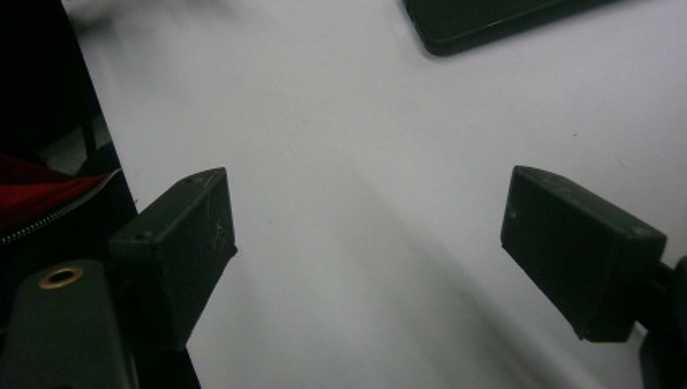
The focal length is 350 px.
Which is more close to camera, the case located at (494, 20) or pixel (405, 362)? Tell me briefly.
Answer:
Pixel (405, 362), it seems.
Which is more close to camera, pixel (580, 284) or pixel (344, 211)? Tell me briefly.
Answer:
Pixel (580, 284), it seems.
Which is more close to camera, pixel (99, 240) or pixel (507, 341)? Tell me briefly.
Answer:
Pixel (507, 341), it seems.
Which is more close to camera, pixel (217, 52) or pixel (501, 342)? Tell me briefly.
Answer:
Pixel (501, 342), it seems.
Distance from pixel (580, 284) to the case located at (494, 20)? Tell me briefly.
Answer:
approx 17.1 cm
